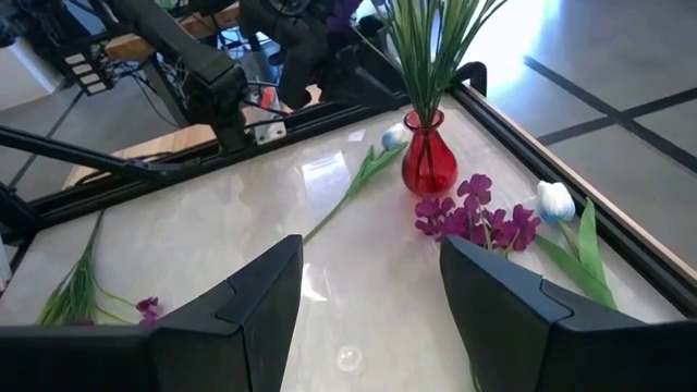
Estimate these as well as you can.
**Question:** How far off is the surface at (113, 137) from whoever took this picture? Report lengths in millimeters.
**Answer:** approximately 2491 mm

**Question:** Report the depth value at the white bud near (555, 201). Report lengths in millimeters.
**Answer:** approximately 357 mm

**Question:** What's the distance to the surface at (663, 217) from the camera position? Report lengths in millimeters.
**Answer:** approximately 1288 mm

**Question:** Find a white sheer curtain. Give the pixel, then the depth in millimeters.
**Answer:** I can't see the white sheer curtain here.

